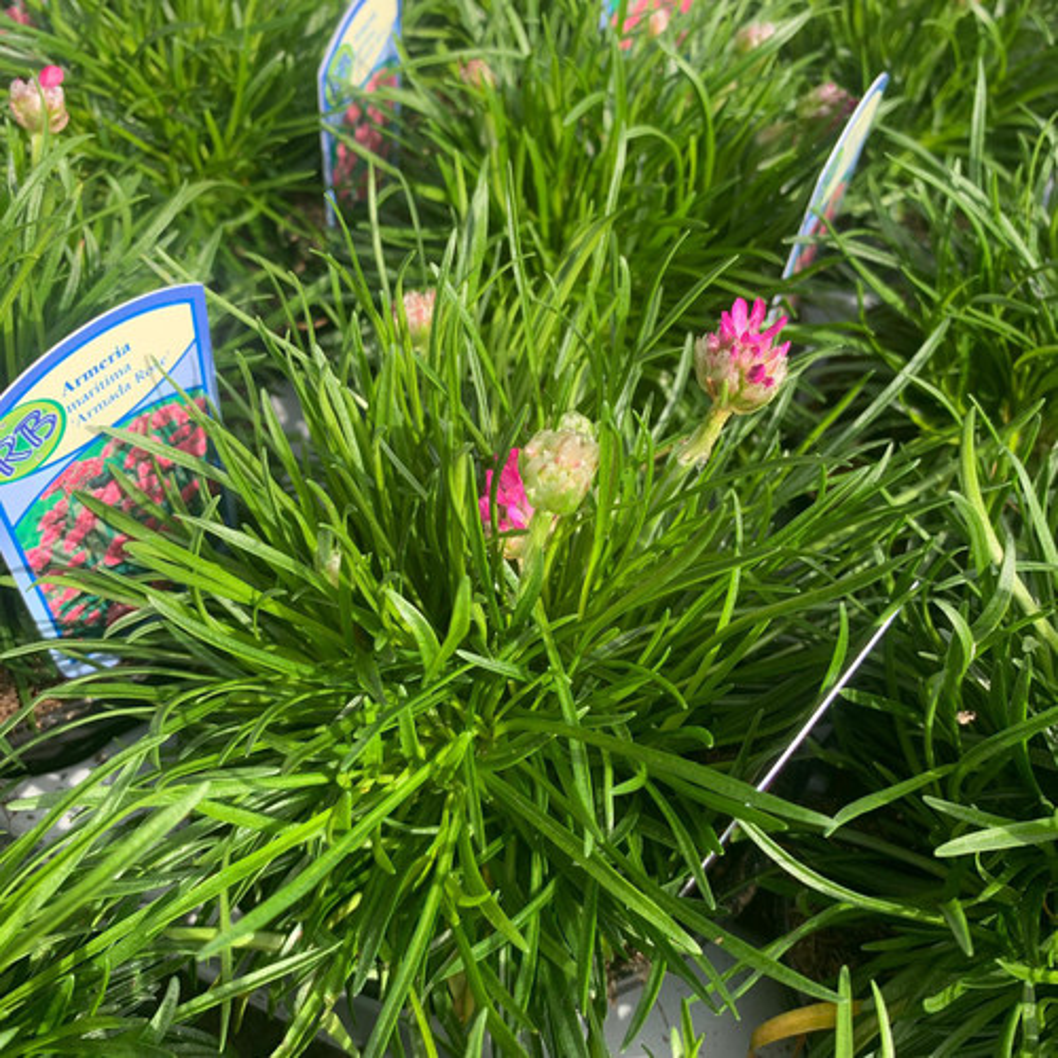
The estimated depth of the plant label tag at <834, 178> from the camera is 44 cm.
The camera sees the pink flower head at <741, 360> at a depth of 35 cm.
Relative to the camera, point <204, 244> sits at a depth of 48 cm.
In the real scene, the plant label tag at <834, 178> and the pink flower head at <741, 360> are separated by 11 cm, point to point.
